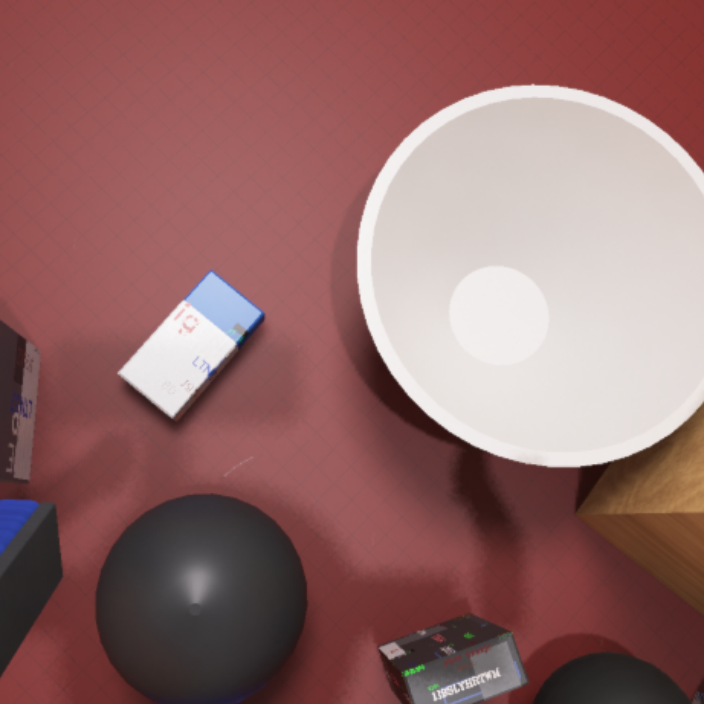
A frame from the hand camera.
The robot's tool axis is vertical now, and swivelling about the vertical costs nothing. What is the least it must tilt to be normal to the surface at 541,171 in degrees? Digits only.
58
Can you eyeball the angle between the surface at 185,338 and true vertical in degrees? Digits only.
90
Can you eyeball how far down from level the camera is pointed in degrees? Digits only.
77
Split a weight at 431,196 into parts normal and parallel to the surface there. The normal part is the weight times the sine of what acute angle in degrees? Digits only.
32
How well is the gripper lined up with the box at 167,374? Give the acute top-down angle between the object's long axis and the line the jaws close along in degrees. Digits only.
53
